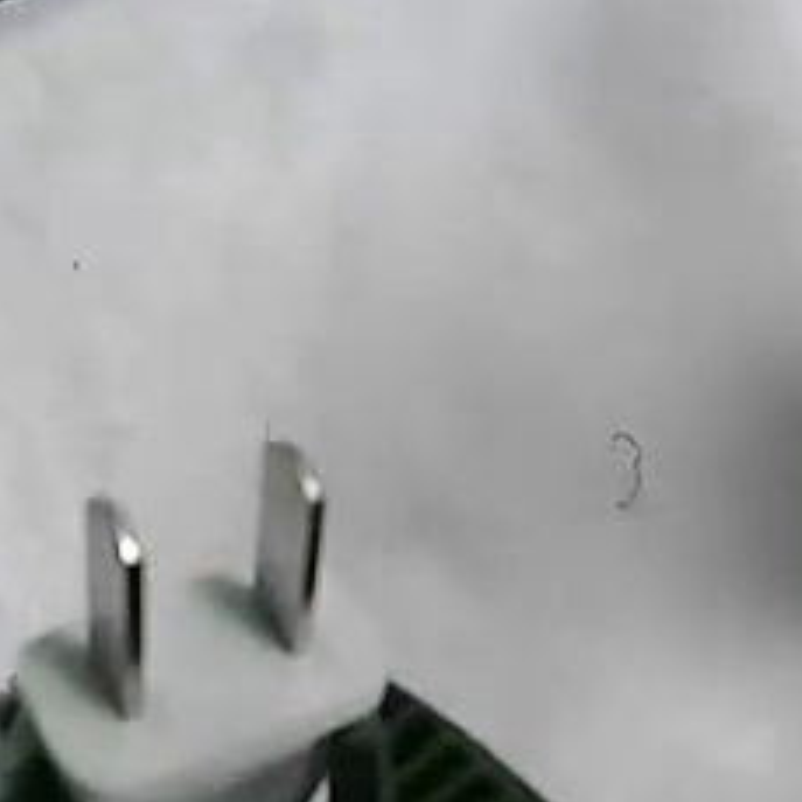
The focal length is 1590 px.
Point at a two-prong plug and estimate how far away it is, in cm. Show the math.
Pixel: (187, 719)
Edge pixels: (71, 785), (384, 673)
Span in pixels = sqrt((384 - 71)^2 + (785 - 673)^2) = 332 px
Real span ≈ 2.6 cm
Depth = focal length * real span / span in pixels = 1590 * 2.6 / 332 = 12.5 cm
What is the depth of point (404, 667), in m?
0.284
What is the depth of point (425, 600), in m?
0.284
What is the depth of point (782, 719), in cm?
29.3
